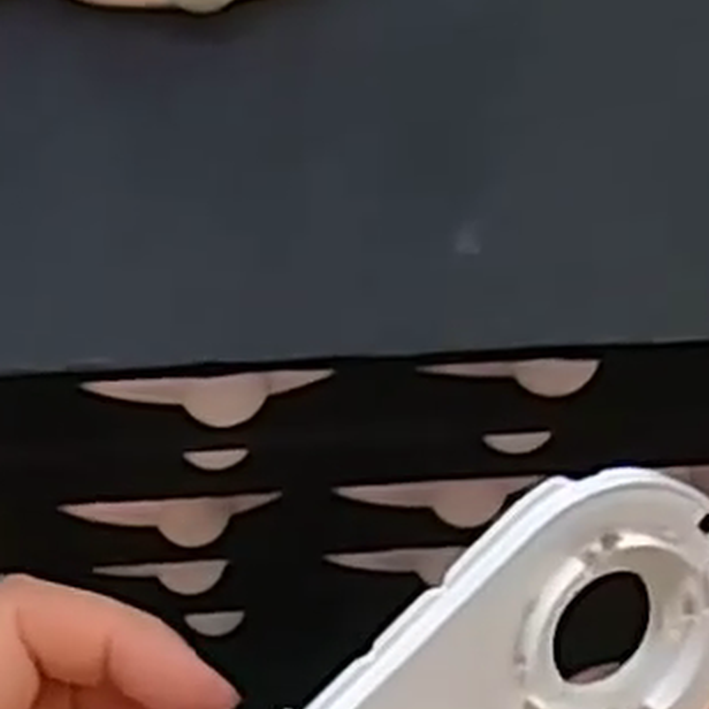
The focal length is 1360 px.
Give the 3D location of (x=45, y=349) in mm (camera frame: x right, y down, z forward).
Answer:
(-51, -1, 223)

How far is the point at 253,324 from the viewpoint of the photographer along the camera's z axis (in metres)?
0.230

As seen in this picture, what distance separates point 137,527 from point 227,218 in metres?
0.079

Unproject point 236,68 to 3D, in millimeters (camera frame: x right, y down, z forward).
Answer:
(-23, -56, 269)

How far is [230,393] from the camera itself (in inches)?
9.49

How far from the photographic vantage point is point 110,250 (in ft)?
0.777

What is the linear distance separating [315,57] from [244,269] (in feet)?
0.188

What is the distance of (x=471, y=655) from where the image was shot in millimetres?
216

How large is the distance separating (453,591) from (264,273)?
0.210 ft

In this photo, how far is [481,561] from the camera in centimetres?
21.5

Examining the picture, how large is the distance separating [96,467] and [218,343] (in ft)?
0.233

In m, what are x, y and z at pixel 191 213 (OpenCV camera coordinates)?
(-0.029, -0.026, 0.244)

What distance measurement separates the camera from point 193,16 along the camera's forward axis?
27.5 cm

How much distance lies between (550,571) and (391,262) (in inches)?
2.39

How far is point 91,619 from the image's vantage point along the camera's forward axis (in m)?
0.235

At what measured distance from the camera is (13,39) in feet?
0.889

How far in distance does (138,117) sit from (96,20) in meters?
0.031

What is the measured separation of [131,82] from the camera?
0.265 m
